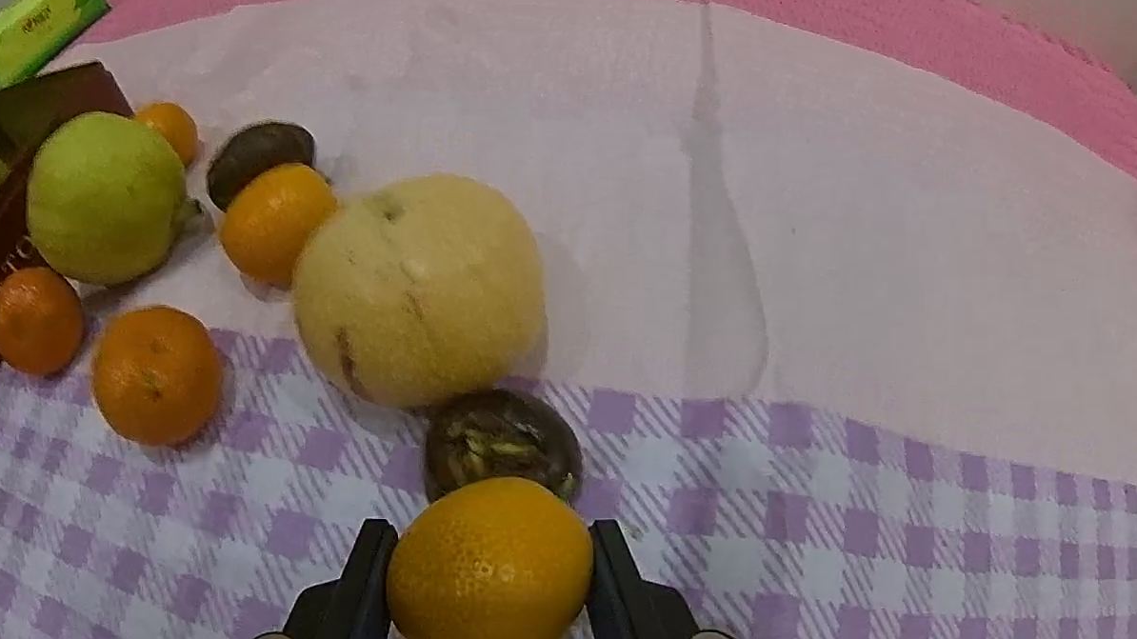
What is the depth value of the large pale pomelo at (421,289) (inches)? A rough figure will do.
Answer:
About 5 in.
